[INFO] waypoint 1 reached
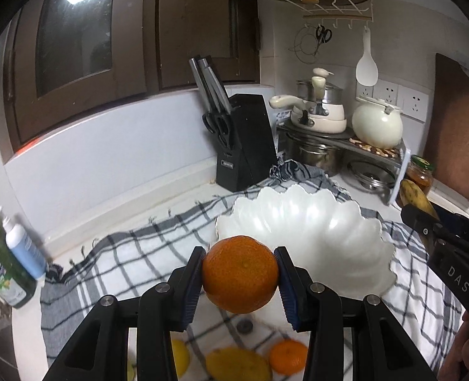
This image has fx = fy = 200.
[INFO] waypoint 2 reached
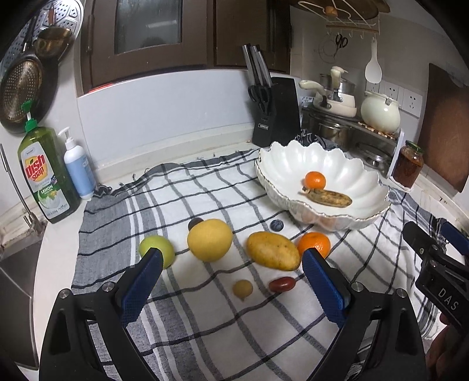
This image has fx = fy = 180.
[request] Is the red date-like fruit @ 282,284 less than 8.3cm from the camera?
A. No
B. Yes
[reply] A.
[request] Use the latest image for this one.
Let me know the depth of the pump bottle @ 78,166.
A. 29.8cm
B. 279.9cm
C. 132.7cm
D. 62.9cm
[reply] A.
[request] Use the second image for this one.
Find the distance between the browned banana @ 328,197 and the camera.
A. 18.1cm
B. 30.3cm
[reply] B.
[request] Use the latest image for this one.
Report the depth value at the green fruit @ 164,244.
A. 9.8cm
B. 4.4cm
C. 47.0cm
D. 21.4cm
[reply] D.
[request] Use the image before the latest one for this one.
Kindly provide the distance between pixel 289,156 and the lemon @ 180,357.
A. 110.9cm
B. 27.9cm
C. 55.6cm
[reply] C.
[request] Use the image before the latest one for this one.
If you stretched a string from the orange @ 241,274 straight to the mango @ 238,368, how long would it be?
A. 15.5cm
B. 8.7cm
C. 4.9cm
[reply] A.
